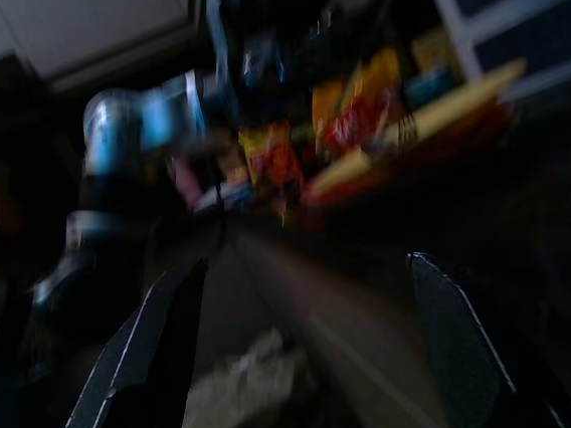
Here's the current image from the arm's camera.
[request] What distance separates the spot at x=495, y=352 from the camera? Tell me briefly.
[reply] 7.1 cm.
[request] how far the spot at x=495, y=352 from the spot at x=87, y=221
Tell me briefly.
[reply] My estimate is 30.0 cm.
[request] Is the distance from the camera to the spot at x=556, y=420 greater than the distance to the spot at x=140, y=138?
[reply] No.
[request] I need to know which of the spot at x=494, y=44 and the spot at x=99, y=161 is farther from the camera. Tell me briefly.
[reply] The spot at x=494, y=44 is further away.
[request] Now determine: the spot at x=87, y=221 or the spot at x=466, y=46, which is farther from the camera? Tell me briefly.
[reply] The spot at x=466, y=46 is further.
